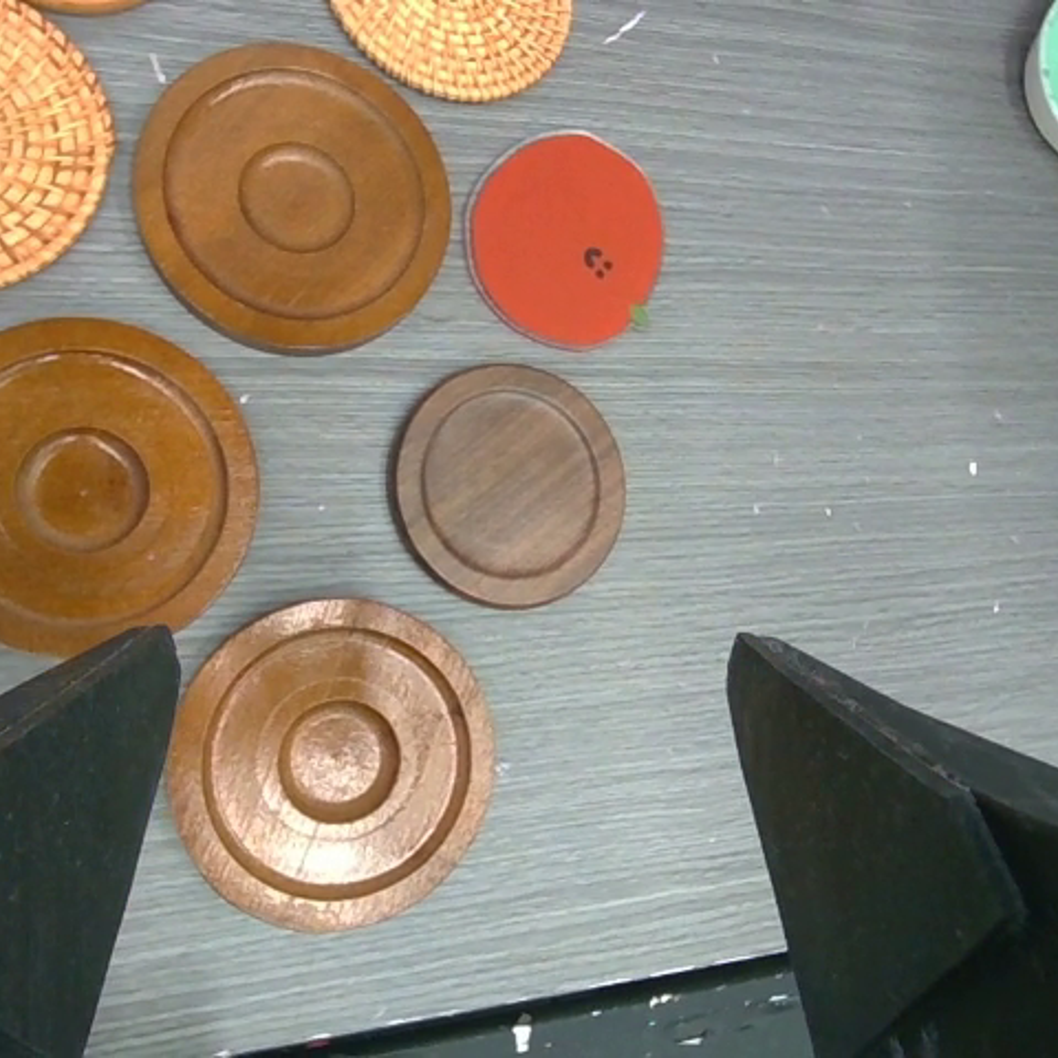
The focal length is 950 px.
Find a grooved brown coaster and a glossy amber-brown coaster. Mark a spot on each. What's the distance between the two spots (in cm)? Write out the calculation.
Grooved brown coaster: pixel (289, 181), depth ≈ 33.3 cm
Glossy amber-brown coaster: pixel (333, 728), depth ≈ 32.0 cm
Offset in the image plane ≈ 19.0 cm
Depth offset = 33.3 - 32.0 = 1.3 cm
Distance = √(offset in the image plane² + depth offset²) = √(19.0² + 1.3²) = 19.0 cm
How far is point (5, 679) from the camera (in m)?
0.297
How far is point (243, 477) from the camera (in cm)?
31.5
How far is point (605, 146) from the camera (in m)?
0.375
